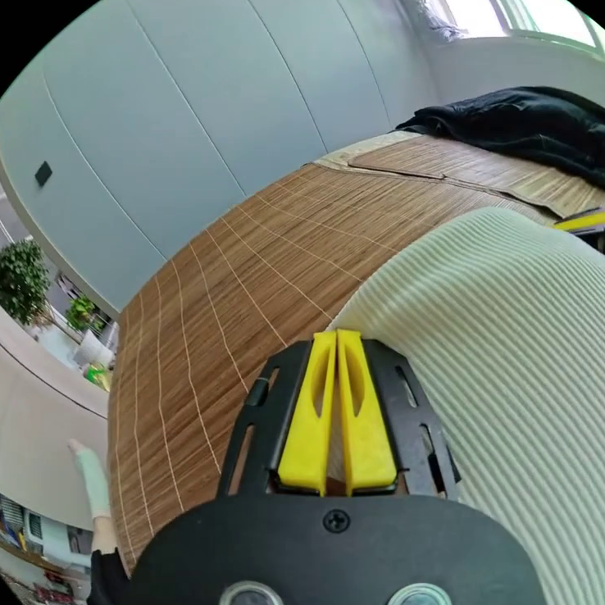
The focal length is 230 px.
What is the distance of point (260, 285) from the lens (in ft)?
1.684

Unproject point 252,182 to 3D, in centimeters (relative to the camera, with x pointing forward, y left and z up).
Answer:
(185.8, 44.1, 102.3)

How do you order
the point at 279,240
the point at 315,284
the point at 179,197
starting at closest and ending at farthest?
1. the point at 315,284
2. the point at 279,240
3. the point at 179,197

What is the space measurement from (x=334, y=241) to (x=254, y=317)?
24.1cm

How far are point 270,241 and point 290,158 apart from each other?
1622 mm

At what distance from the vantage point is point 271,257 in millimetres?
583

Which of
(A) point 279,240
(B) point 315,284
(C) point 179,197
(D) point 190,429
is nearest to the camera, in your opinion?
(D) point 190,429

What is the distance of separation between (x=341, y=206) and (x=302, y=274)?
0.295 m

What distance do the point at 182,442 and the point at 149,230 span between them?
192.4 cm

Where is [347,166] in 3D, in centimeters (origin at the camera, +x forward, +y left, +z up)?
(95.1, -17.8, 61.7)

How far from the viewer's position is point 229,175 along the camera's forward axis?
69.43 inches

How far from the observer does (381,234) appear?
460 millimetres

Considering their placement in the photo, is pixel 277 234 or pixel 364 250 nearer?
pixel 364 250

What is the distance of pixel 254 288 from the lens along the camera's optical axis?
0.517m

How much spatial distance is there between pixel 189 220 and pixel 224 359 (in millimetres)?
1797

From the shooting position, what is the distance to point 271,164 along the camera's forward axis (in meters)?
1.840

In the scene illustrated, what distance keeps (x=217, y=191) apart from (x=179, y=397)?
1840mm

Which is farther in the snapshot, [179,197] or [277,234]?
[179,197]

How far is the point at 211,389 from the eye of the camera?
1.182 feet

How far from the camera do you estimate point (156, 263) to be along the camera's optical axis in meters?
1.807

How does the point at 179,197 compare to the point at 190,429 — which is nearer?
the point at 190,429

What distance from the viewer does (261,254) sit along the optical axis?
627 millimetres

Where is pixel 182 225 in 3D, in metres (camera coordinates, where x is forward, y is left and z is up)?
(1.785, 1.003, 0.662)
